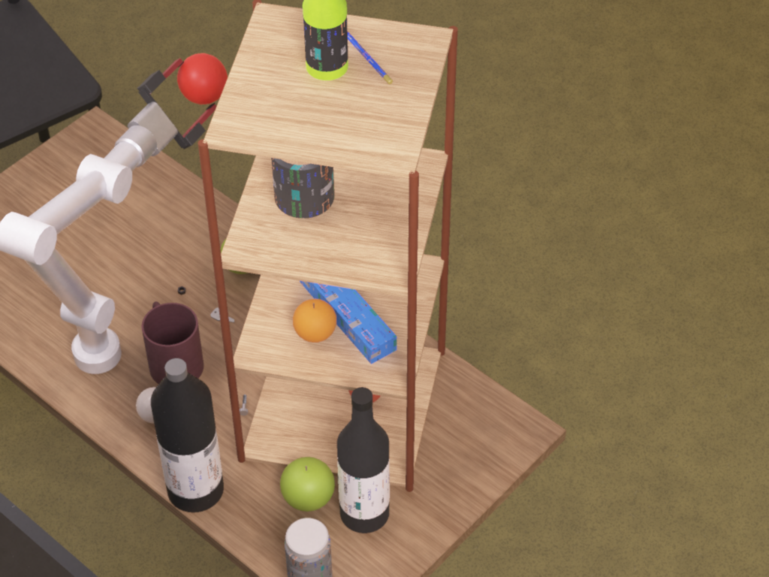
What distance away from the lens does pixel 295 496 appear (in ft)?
8.307

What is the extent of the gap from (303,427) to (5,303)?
572mm

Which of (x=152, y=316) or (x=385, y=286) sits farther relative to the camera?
(x=152, y=316)

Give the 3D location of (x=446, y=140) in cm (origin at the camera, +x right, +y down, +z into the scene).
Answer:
(8.8, -20.9, 238.8)

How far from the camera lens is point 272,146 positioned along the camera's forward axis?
209.6 centimetres

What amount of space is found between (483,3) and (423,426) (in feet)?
7.253

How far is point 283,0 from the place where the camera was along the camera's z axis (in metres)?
4.642

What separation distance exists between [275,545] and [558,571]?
3.628 feet

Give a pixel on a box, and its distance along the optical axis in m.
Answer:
(357,320), 2.467 m

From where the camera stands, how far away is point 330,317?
2452mm

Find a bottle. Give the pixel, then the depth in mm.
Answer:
(187, 439), 2431 mm

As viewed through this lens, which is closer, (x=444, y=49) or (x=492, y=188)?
(x=444, y=49)

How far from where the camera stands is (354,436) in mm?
2394

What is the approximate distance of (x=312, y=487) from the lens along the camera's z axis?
2527mm

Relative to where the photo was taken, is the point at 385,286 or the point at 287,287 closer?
the point at 385,286

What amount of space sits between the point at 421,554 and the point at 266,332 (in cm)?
40.6

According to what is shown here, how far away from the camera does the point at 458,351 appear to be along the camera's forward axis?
12.674 feet

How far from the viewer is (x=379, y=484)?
8.090ft

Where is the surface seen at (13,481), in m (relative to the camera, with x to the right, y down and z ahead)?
(-0.801, 0.416, 3.642)
